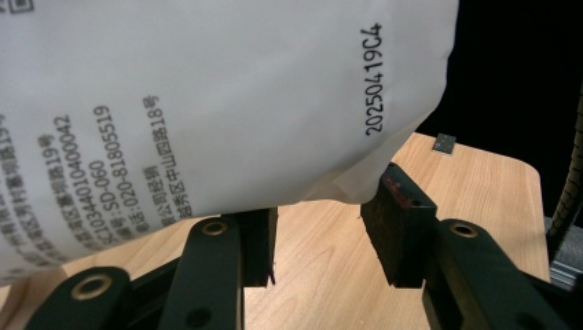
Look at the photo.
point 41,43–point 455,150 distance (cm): 37.3
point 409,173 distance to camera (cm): 29.8
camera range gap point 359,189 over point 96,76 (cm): 2.6
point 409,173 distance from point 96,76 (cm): 29.1
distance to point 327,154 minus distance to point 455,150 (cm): -28.1
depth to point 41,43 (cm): 4.8
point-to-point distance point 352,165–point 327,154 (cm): 0.9
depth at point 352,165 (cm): 6.7
